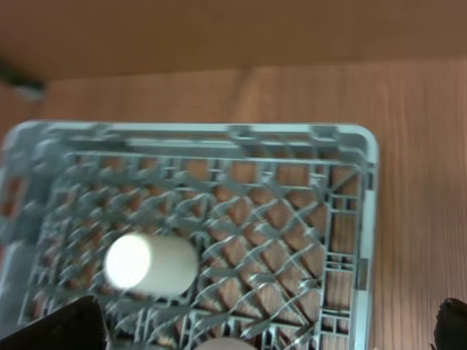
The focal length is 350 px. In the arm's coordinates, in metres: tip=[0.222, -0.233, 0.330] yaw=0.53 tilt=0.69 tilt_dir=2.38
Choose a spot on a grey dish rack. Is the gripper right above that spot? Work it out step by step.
Grey dish rack: at (258, 189)
Going straight down, the gripper lands at: (332, 279)
Gap right in the picture ≈ -0.095 m
Gap up in the picture ≈ 0.118 m
Picture right, in the arm's axes = (cos(yaw), sin(yaw)) = (cos(0.53), sin(0.53)) = (0.863, 0.506)
Picture up, in the arm's axes = (-sin(yaw), cos(yaw)) = (-0.506, 0.863)
Move = gap right · picture right + gap up · picture up = -0.095 · (0.863, 0.506) + 0.118 · (-0.506, 0.863) = (-0.142, 0.054) m
New position = tip + move = (0.222, -0.233) + (-0.142, 0.054) = (0.080, -0.179) m
Distance to move = √((-0.142)² + 0.054²) = 0.152 m
Lined up (within 0.02 m)? 0.152 ≥ 0.02, so no
